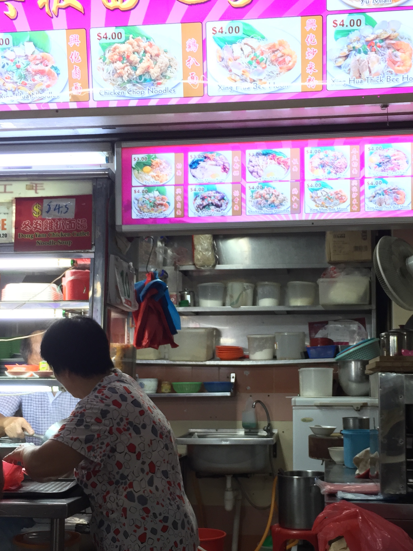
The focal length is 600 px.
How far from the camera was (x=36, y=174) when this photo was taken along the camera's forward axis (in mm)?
3393

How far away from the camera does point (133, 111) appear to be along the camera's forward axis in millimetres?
2553

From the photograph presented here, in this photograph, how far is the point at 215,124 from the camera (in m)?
2.86

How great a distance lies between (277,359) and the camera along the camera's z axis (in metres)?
5.79

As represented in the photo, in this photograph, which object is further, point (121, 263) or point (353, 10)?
point (121, 263)

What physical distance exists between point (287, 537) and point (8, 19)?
3.65 metres

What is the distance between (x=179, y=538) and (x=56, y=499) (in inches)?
19.0

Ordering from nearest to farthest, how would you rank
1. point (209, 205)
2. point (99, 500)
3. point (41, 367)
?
point (99, 500) → point (209, 205) → point (41, 367)

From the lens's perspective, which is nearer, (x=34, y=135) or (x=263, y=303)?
(x=34, y=135)

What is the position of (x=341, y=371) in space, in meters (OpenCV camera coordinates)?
(1.23, 0.86, 5.35)

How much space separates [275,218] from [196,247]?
305 centimetres

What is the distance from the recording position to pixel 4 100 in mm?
2689

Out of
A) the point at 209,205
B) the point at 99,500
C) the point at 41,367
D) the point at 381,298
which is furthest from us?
the point at 381,298

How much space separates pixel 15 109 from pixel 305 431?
361 cm

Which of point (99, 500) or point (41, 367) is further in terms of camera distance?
point (41, 367)

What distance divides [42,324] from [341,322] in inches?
120

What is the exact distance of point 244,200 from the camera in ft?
9.49

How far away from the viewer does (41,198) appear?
3.40m

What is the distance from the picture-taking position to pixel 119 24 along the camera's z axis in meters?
2.59

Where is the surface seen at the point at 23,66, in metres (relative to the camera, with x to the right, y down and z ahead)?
(-0.77, -0.88, 2.67)

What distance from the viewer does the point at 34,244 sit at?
3.35m

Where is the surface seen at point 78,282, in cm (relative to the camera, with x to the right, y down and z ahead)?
(-72, 4, 343)

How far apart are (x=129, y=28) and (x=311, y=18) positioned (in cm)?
74
